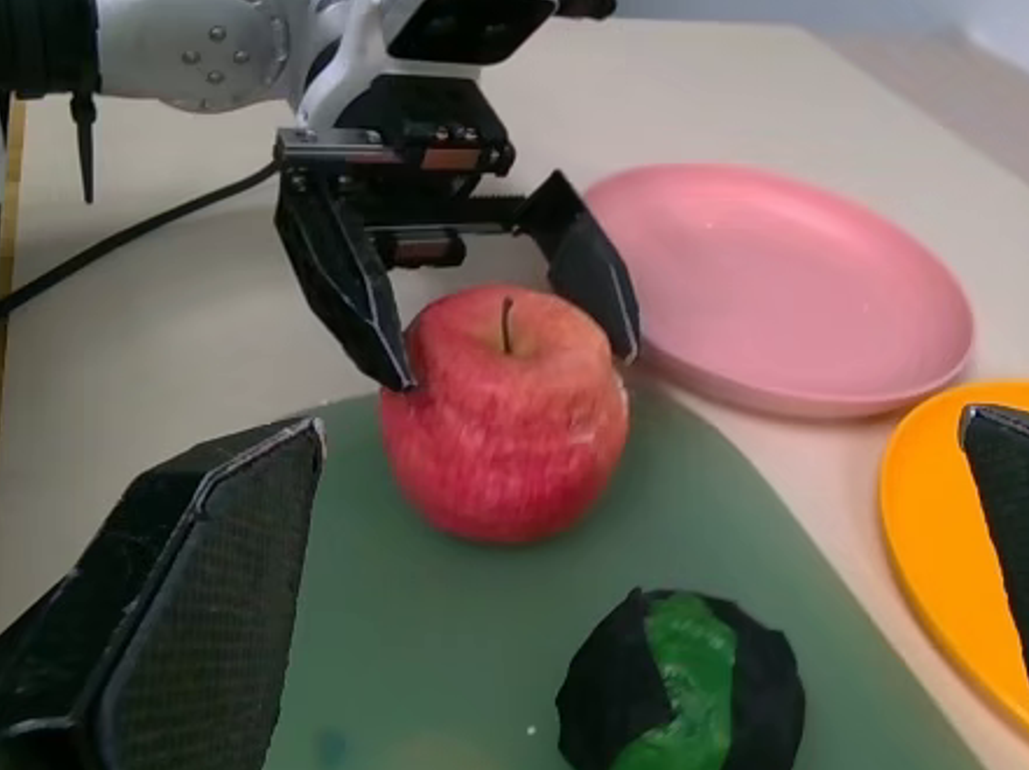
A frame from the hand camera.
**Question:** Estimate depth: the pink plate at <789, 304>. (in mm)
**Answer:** 452 millimetres

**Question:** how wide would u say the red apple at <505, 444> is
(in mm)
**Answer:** 73 millimetres

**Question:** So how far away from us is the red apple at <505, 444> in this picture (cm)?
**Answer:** 25.6 centimetres

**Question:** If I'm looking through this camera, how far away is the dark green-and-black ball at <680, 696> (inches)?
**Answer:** 8.2 inches

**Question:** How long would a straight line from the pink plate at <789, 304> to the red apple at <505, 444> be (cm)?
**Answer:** 24.1 centimetres

